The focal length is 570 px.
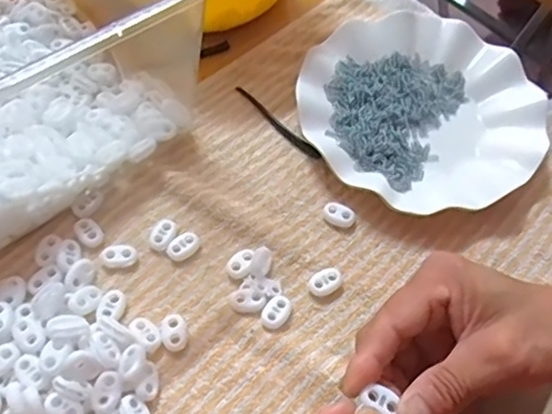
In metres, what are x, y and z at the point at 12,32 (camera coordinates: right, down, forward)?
(-0.206, -0.136, 0.451)

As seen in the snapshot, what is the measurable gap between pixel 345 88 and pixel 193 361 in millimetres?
232

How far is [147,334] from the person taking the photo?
1.106 feet

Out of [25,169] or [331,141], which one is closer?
[25,169]

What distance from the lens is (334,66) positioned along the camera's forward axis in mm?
444

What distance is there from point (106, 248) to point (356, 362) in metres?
0.179

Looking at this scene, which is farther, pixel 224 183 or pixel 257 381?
pixel 224 183

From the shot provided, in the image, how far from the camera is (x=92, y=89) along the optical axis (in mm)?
437

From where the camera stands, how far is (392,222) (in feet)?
1.289

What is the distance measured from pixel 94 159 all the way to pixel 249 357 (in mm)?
164

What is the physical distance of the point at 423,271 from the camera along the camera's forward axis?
29.7 centimetres

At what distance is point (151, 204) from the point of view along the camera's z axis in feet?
1.286

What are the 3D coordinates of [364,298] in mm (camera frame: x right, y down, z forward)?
(57, 59, 365)

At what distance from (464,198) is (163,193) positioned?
207 mm

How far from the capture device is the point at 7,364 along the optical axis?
12.68 inches

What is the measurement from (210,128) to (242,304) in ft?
0.475

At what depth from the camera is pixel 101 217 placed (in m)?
0.392

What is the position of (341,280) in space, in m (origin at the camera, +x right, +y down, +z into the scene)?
(0.042, 0.047, 0.363)

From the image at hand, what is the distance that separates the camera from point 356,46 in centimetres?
45.8

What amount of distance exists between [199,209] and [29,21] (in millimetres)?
219

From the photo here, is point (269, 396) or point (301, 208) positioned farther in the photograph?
point (301, 208)
